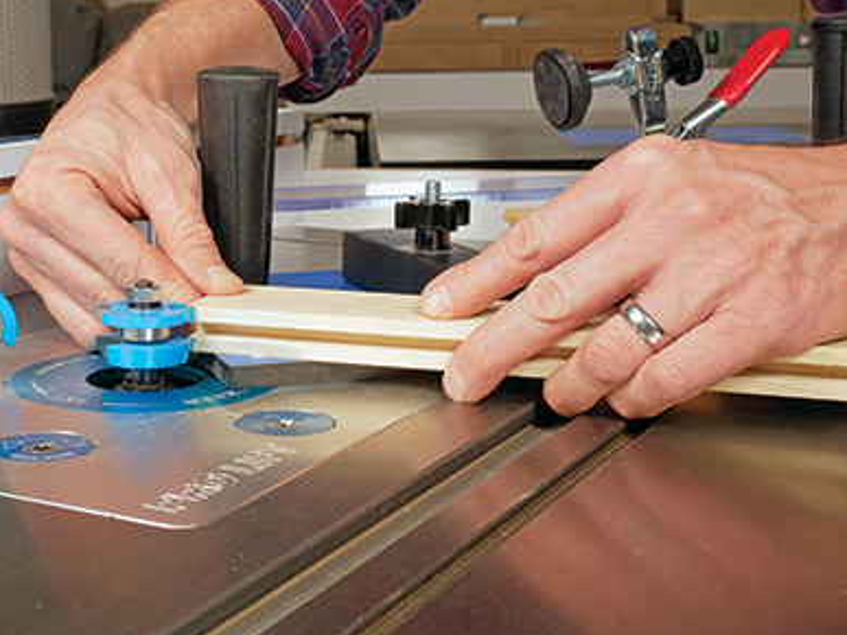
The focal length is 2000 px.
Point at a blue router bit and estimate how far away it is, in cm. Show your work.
Pixel: (145, 336)
Endpoints: (141, 281), (149, 388)
Span in pixels = √((149 − 141)² + (388 − 281)²) = 107 px
True span ≈ 5.0 cm
Distance = focal length × true span / span in pixels = 2000 × 5.0 / 107 = 93.5 cm
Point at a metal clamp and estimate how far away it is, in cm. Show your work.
Pixel: (627, 75)
Endpoints: (537, 95), (701, 64)
Span in pixels = √((701 − 537)² + (95 − 64)²) = 167 px
True span ≈ 8.9 cm
Distance = focal length × true span / span in pixels = 2000 × 8.9 / 167 = 106.6 cm
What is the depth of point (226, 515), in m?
0.78
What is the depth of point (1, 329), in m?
0.95
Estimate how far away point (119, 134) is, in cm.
103.6
